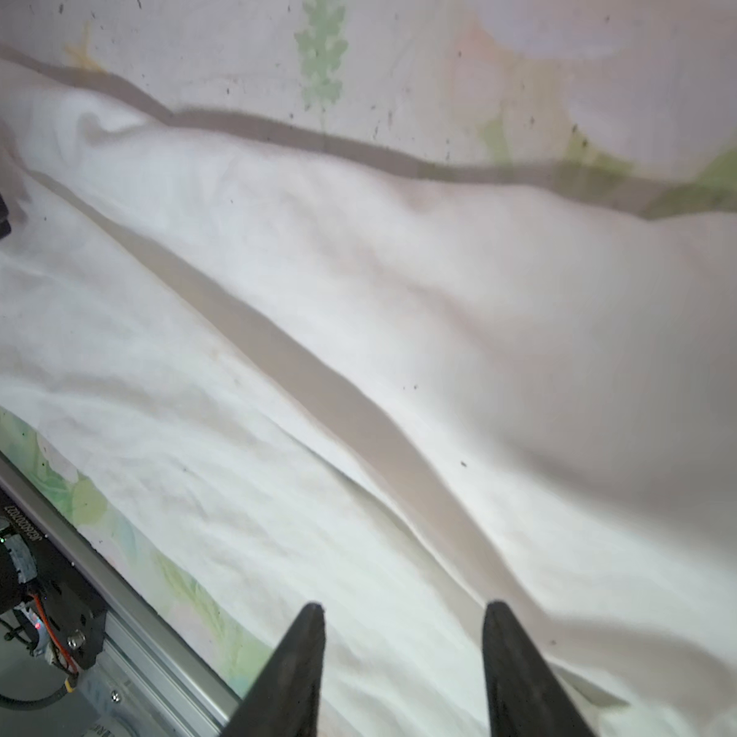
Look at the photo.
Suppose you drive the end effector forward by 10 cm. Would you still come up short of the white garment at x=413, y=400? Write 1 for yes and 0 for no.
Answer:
0
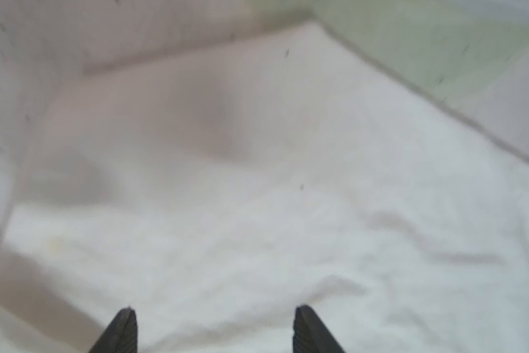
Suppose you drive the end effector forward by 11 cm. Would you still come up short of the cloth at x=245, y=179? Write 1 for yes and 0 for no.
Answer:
0
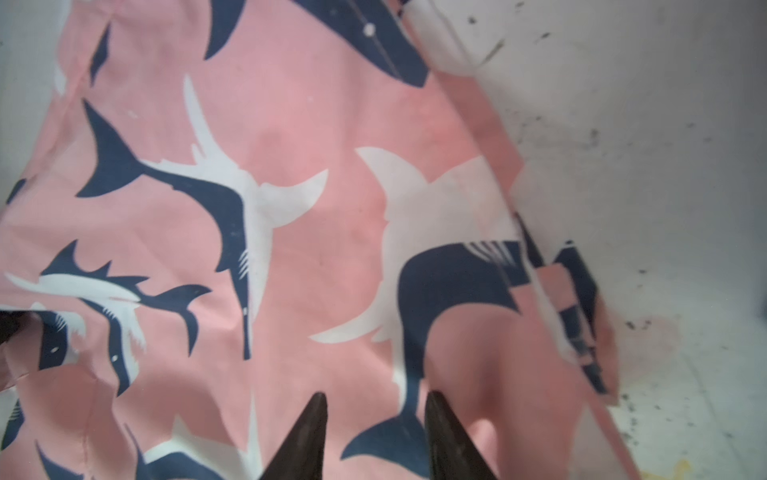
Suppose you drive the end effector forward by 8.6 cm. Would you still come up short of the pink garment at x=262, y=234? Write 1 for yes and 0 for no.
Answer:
0
